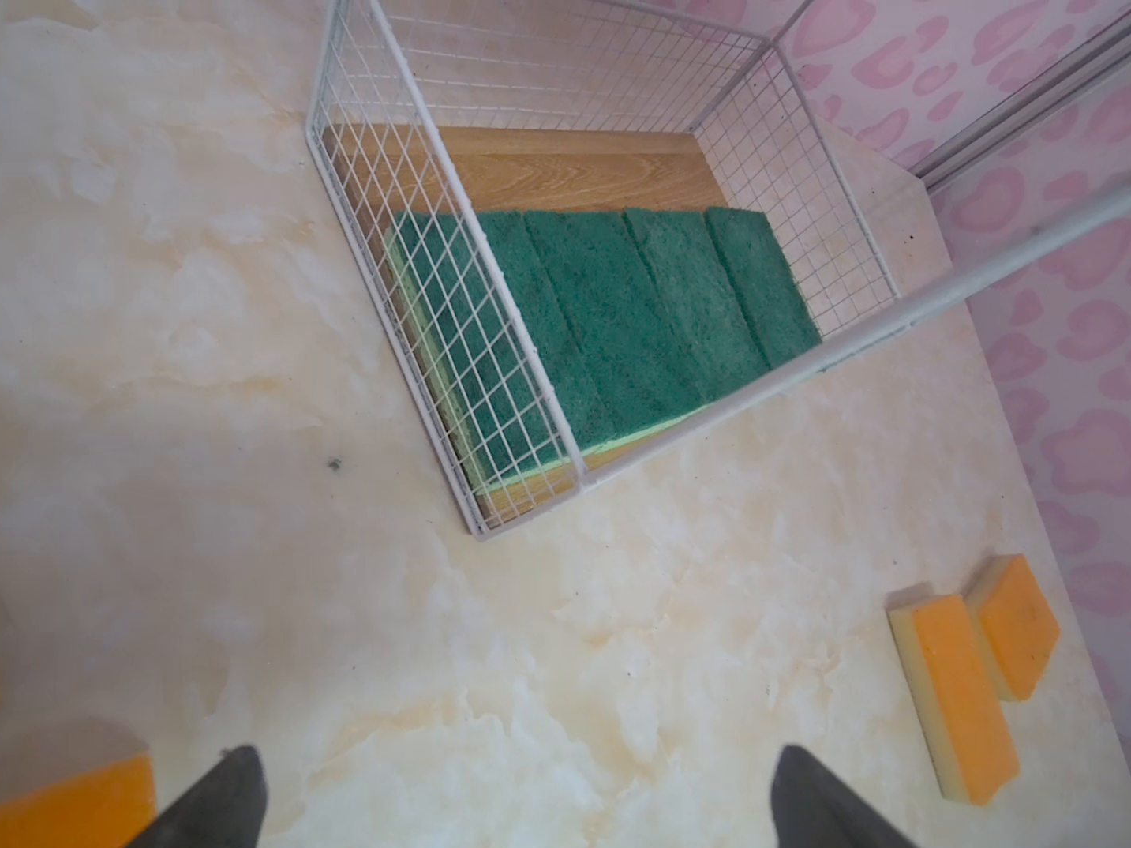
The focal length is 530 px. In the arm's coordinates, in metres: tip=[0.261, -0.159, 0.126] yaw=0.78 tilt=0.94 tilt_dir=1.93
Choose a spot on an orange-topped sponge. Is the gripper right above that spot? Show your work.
Orange-topped sponge: at (971, 748)
Spot straight below the gripper: (347, 734)
Gap right in the image ≈ 0.405 m
Gap up in the image ≈ -0.023 m
Image right, in the arm's axes = (cos(yaw), sin(yaw)) = (cos(0.78), sin(0.78)) = (0.711, 0.703)
Image up, in the arm's axes = (-sin(yaw), cos(yaw)) = (-0.703, 0.711)
Move = gap right · image right + gap up · image up = 0.405 · (0.711, 0.703) + (-0.023) · (-0.703, 0.711) = (0.304, 0.268) m
Goal = tip + move = (0.261, -0.159) + (0.304, 0.268) = (0.565, 0.109) m
Distance to move = √(0.304² + 0.268²) = 0.405 m
Lined up (within 0.02 m)? 0.405 ≥ 0.02, so no
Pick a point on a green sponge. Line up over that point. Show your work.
Green sponge: at (750, 254)
Spot straight below the gripper: (347, 734)
Gap right in the image ≈ 0.225 m
Gap up in the image ≈ 0.264 m
Image right, in the arm's axes = (cos(yaw), sin(yaw)) = (cos(0.78), sin(0.78)) = (0.711, 0.703)
Image up, in the arm's axes = (-sin(yaw), cos(yaw)) = (-0.703, 0.711)
Move = gap right · image right + gap up · image up = 0.225 · (0.711, 0.703) + 0.264 · (-0.703, 0.711) = (-0.026, 0.346) m
Goal = tip + move = (0.261, -0.159) + (-0.026, 0.346) = (0.235, 0.187) m
Distance to move = √((-0.026)² + 0.346²) = 0.347 m
Already lined up (within 0.02 m)? 0.347 ≥ 0.02, so no
